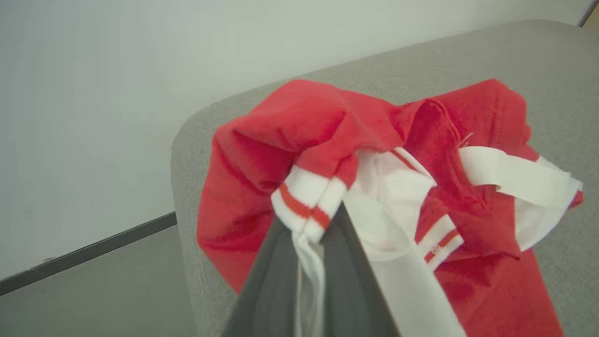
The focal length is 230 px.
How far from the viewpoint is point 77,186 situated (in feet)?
1.501

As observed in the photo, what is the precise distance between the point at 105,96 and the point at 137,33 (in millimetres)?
124

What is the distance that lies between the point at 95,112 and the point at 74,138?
7.0 centimetres

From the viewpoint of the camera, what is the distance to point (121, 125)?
41.9cm

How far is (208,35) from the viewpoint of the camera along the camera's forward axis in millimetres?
374

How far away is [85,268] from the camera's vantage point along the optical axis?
1.770 ft

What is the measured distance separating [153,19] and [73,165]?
1.072 ft

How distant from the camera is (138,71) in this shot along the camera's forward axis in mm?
374

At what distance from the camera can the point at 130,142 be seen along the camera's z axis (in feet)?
1.463

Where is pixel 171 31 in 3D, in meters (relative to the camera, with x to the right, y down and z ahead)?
(-0.200, -0.212, 0.352)

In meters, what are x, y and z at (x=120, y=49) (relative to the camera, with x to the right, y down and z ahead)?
(-0.276, -0.181, 0.342)

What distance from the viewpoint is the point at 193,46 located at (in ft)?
1.235

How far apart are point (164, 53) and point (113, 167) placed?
267 mm

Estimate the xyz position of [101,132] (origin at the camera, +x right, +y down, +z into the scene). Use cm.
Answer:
(-36.6, -6.4, 41.4)

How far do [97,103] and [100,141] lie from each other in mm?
80

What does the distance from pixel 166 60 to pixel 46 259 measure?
0.560 m

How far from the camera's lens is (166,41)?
35.9 cm

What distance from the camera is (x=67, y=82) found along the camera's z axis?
0.341 metres
